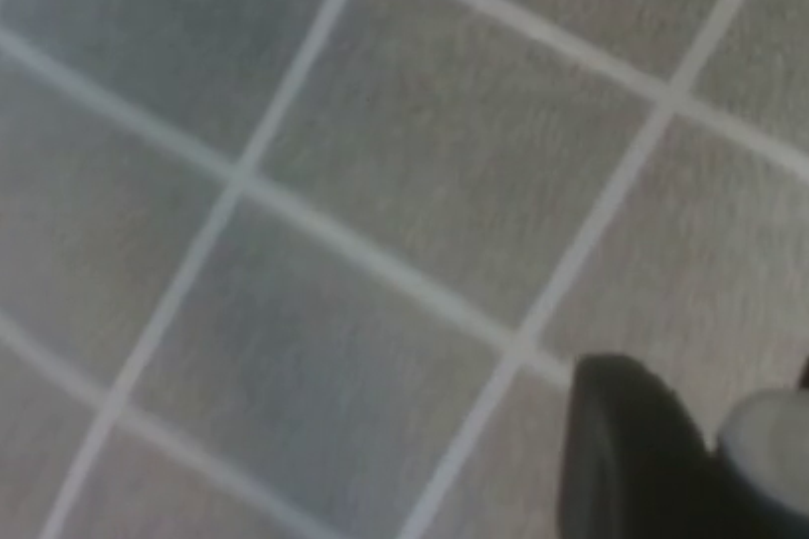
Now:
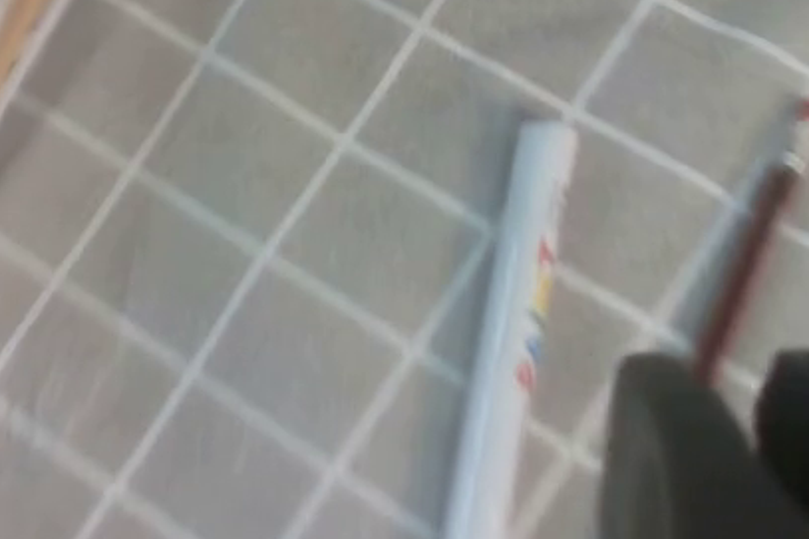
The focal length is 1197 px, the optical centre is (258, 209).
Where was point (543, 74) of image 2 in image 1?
[607, 35]
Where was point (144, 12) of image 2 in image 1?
out of view
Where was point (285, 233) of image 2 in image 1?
[145, 361]
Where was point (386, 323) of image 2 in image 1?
[335, 521]
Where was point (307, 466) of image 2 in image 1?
out of view
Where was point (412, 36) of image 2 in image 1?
out of view
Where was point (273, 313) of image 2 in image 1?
[140, 501]
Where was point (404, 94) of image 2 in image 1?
[335, 91]
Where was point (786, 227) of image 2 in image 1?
out of view
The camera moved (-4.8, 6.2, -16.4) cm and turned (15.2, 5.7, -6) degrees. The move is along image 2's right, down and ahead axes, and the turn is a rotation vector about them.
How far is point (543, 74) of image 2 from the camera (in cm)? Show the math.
In image 1: (607, 35)
Lens distortion: small
Corrected for the turn = (607, 35) rotated by (-15.2, -5.7, 6) degrees = (480, 385)
Shift in y = 385 − 74 = 311 px
Pixels from centre = 385 − 209 = 176 px
Depth = (focal length × move down − pixels from centre × move ahead) / shift = (1197 × 6.2 − 176 × (-16.4)) / 311 = (7421.4 − (-2886.4)) / 311 = 10307.8 / 311 = 33.1 cm
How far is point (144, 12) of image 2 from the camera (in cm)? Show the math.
In image 1: out of view, so can't triangulate
Estimated depth ≈ 35.4 cm
